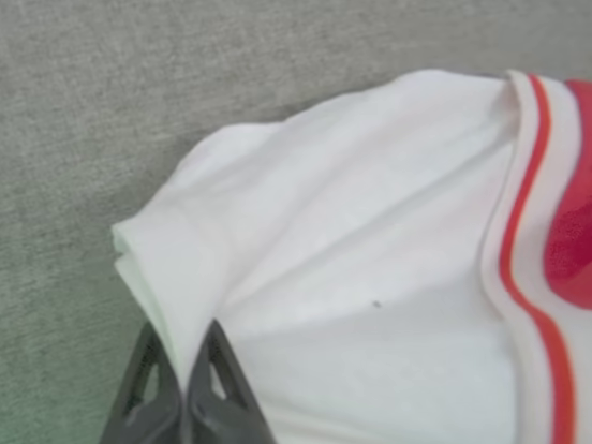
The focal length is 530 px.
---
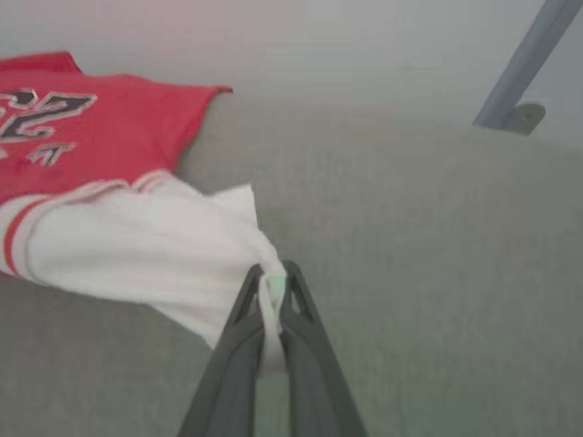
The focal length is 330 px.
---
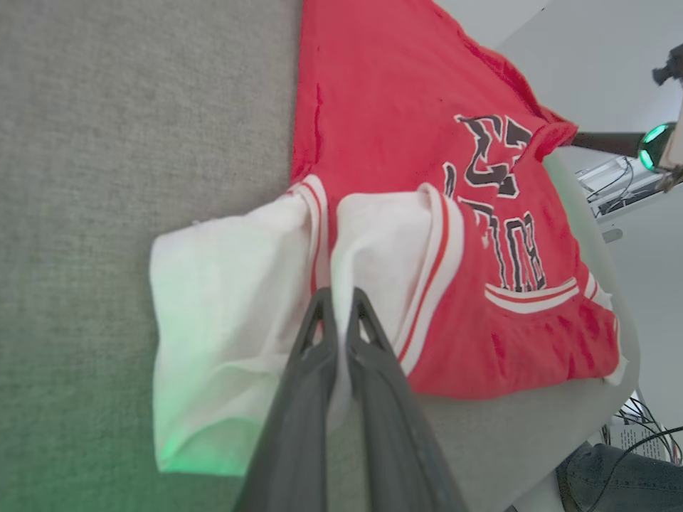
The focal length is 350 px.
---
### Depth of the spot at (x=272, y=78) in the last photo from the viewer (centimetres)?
About 15.1 cm.

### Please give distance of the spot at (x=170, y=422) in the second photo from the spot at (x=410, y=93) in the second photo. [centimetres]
About 40.5 cm.

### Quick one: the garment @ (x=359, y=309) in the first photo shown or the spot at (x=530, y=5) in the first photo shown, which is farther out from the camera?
The spot at (x=530, y=5) in the first photo shown.

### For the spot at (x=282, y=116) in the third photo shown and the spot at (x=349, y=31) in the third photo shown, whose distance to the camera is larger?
The spot at (x=349, y=31) in the third photo shown.

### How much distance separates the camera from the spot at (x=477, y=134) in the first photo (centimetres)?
About 15.2 cm.

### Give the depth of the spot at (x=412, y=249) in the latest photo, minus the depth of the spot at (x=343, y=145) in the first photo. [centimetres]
-2.5 cm.

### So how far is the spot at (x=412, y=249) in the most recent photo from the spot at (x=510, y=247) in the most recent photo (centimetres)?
About 15.9 cm.

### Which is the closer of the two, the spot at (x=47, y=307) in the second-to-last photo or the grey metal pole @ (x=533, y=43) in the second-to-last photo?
The spot at (x=47, y=307) in the second-to-last photo.

